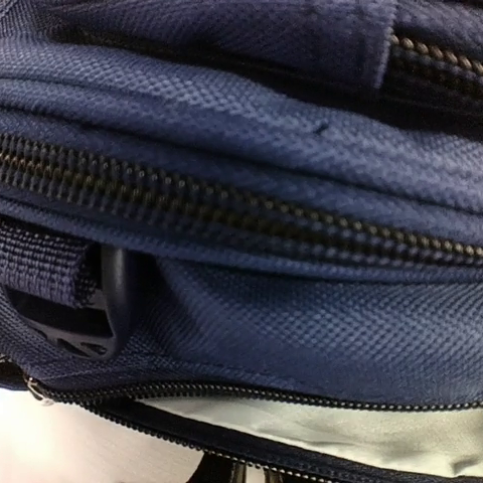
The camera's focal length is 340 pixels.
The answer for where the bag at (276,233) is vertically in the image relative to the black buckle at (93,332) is up.
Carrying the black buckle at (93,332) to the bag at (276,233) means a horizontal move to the right in the frame.
